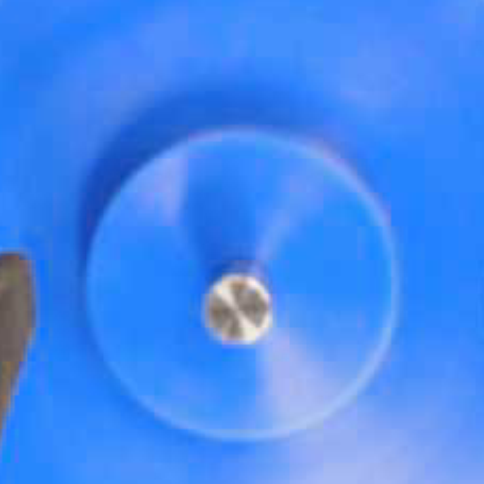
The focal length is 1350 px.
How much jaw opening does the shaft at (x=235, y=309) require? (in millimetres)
approx. 11 millimetres

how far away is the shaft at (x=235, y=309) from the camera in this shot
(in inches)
approx. 9.4 inches

